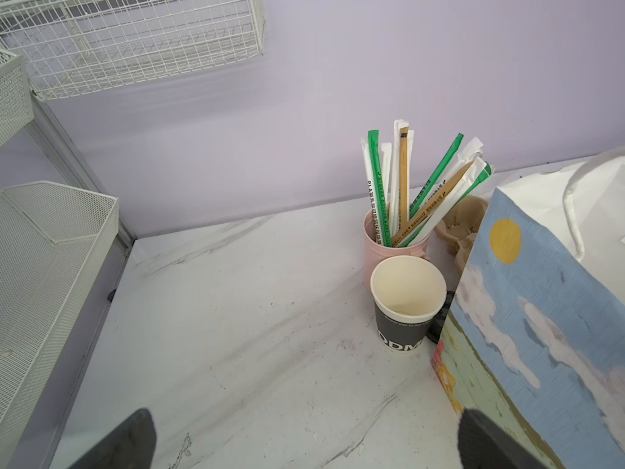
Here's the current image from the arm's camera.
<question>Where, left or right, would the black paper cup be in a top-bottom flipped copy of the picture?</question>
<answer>right</answer>
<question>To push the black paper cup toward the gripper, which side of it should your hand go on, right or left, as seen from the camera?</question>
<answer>right</answer>
